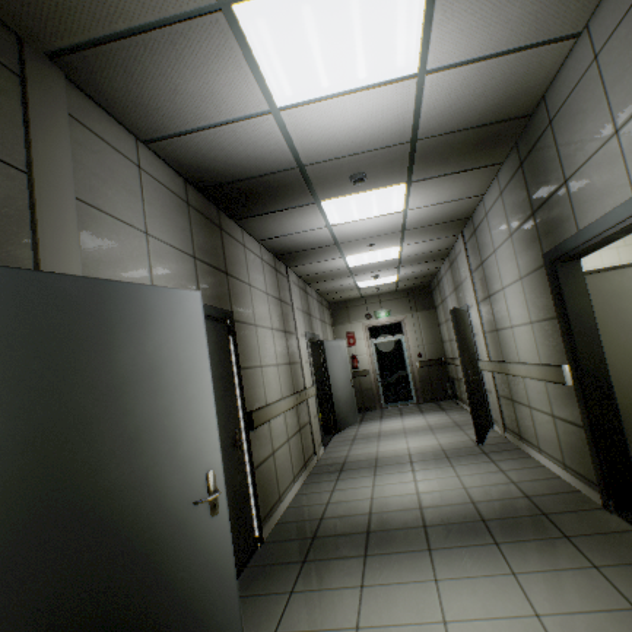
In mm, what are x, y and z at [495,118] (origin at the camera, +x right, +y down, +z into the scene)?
(1481, -1637, 3835)

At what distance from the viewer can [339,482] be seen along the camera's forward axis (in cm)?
619

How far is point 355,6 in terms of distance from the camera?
232 centimetres

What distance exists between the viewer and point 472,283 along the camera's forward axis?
758 centimetres

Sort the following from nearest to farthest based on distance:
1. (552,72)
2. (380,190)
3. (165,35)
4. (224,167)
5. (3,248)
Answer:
(3,248)
(165,35)
(552,72)
(224,167)
(380,190)

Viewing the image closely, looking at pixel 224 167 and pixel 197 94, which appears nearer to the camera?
pixel 197 94

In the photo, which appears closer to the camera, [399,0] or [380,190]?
[399,0]

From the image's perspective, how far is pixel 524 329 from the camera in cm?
533

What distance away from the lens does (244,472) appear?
427 cm

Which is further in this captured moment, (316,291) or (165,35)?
(316,291)

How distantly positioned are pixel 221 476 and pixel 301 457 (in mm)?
4353

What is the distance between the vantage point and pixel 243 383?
4690 mm

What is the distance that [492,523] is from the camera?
4071 millimetres

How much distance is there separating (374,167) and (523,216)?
1570 mm

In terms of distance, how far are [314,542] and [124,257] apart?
118 inches

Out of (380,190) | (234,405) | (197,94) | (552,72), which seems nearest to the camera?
(197,94)

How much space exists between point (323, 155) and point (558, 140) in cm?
183

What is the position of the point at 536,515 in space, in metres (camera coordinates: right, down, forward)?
(1.86, 1.68, 4.08)

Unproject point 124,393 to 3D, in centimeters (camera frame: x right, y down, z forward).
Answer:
(-84, 33, 204)

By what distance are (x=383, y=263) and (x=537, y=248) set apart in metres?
4.89

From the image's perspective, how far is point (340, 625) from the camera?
113 inches

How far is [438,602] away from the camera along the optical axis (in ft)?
9.74

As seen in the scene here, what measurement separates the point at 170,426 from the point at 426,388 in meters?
12.0
